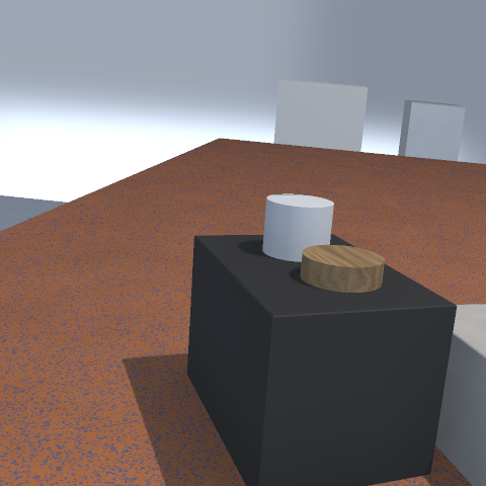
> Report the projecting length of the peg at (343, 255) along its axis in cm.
1
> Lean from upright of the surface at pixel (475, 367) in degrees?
0
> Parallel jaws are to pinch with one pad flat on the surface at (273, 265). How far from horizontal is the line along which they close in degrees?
90
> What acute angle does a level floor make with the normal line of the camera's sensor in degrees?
14
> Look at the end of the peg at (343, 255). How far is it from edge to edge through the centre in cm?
3
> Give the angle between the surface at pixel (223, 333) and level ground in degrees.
90
